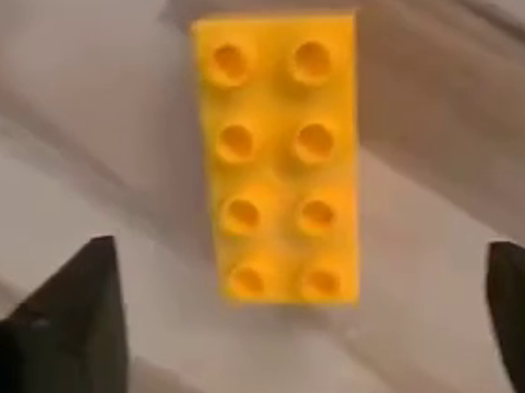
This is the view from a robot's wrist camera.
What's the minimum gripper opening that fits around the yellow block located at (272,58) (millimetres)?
approx. 31 millimetres
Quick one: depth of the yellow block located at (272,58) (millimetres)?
approx. 120 millimetres
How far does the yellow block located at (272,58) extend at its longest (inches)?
approx. 2.5 inches
